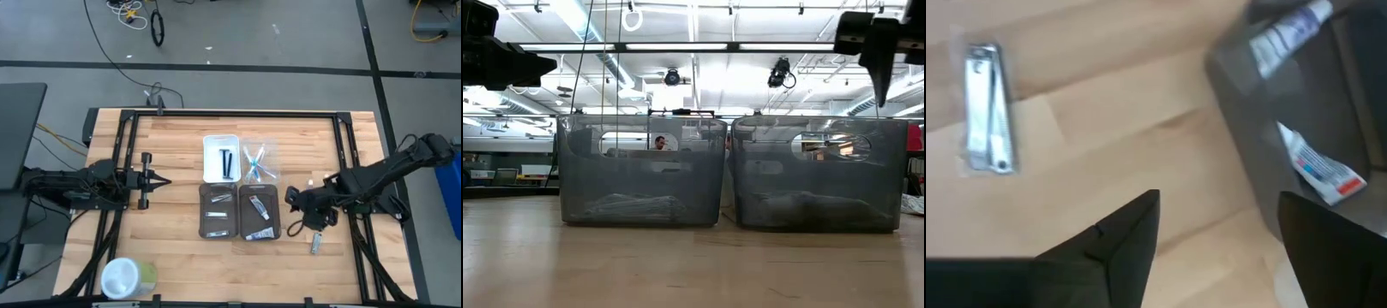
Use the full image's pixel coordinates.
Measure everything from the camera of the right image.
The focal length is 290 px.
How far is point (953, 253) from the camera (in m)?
0.18
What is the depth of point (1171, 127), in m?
0.22
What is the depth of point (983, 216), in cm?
18.9
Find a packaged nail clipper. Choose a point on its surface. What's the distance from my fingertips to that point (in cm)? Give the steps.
Where the fingertips would meet: pixel (1225, 201), depth: about 10.9 cm
Packaged nail clipper: pixel (987, 109), depth: about 17.8 cm
Forward = object depth - fingertip depth = 17.8 - 10.9 = 6.9 cm
Right of the fingertips: about -14.1 cm
Down from the fingertips: about -4.5 cm
Straight-line distance = sqrt(forward^2 + right^2 + down^2) = sqrt(6.9^2 + (-14.1)^2 + (-4.5)^2) = 16.3 cm
